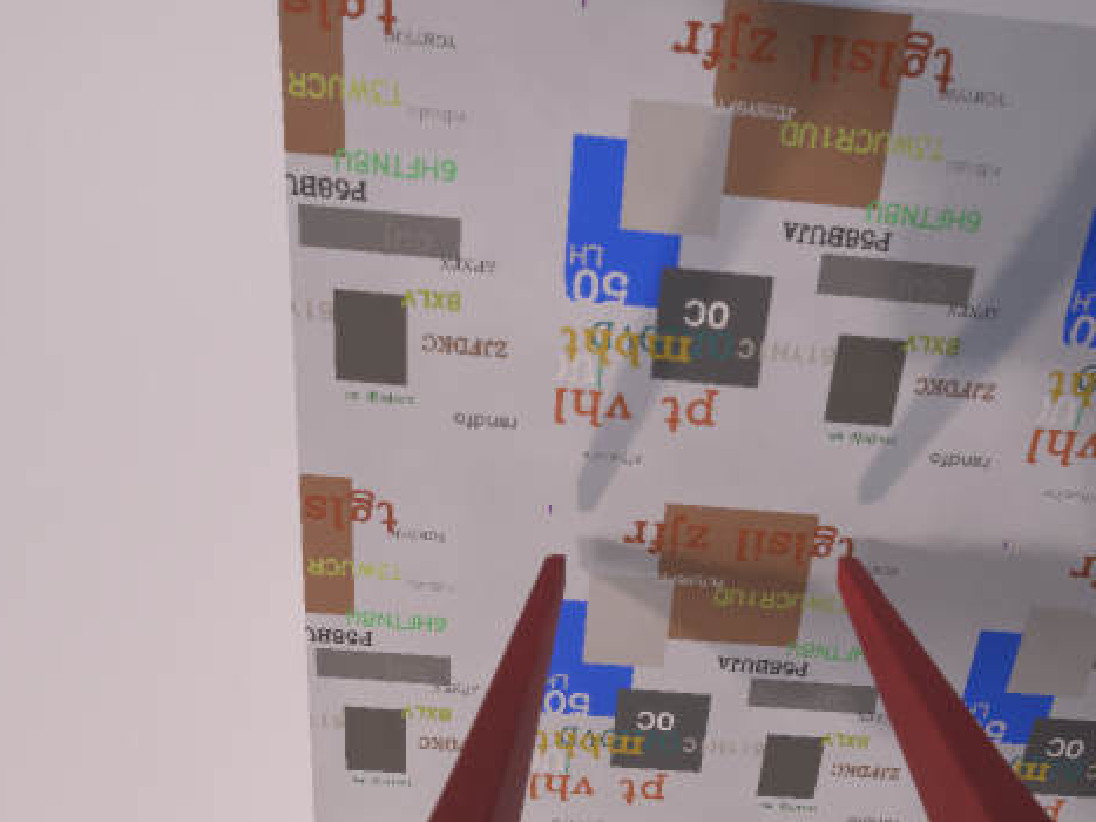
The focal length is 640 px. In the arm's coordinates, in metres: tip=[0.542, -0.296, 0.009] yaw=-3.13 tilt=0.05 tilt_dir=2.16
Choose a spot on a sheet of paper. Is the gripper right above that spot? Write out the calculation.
Sheet of paper: pixel (768, 391)
Where the gripper would land: (696, 540)
Offset right in the picture ≈ 0.014 m
Offset up in the picture ≈ 0.036 m
Picture right, in the arm's axes = (cos(yaw), sin(yaw)) = (cos(-3.13), sin(-3.13)) = (-1.000, -0.012)
Picture up, in the arm's axes = (-sin(yaw), cos(yaw)) = (0.012, -1.000)
Move = offset right * picture right + offset up * picture up = 0.014 * (-1.000, -0.012) + 0.036 * (0.012, -1.000) = (-0.014, -0.036) m
Target = tip + move = (0.542, -0.296) + (-0.014, -0.036) = (0.528, -0.332) m
Distance to move = sqrt((-0.014)^2 + (-0.036)^2) = 0.039 m
Lined up (within 0.02 m)? 0.039 >= 0.02, so no
